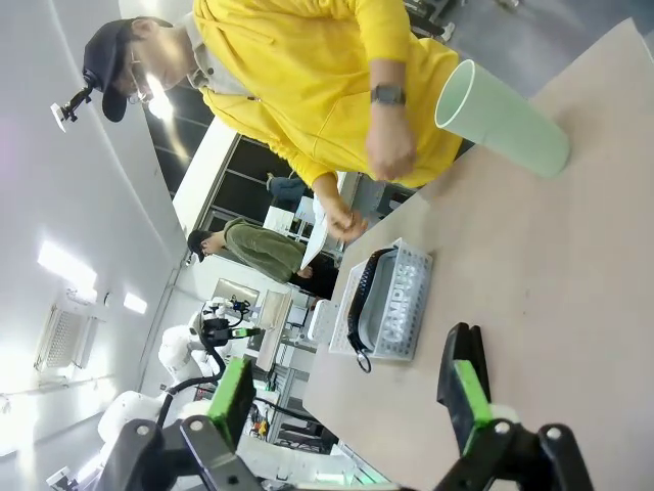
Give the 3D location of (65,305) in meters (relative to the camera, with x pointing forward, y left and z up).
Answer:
(2.472, 2.146, -0.420)

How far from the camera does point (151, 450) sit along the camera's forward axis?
0.268 feet

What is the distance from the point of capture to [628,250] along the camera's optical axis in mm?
253

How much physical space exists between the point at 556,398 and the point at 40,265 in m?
2.808

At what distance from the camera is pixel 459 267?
0.555 metres

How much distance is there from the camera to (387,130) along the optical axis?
535 millimetres

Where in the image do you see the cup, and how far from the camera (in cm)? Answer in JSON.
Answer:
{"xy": [507, 121], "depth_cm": 34.4}

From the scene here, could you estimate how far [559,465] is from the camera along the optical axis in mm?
71

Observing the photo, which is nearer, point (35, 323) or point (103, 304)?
point (35, 323)

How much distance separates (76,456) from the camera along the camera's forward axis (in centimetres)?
283.2

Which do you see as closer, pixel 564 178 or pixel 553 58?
pixel 564 178

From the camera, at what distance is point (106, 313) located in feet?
11.010

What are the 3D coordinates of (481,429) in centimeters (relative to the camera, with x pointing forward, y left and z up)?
(9.2, -4.5, -5.1)

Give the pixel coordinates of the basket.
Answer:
(337,325)

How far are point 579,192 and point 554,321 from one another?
5.69 inches

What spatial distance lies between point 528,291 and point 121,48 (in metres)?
0.792

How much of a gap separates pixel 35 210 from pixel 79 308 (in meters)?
1.217

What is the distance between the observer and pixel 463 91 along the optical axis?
1.256 feet

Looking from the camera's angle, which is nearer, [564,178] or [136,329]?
[564,178]
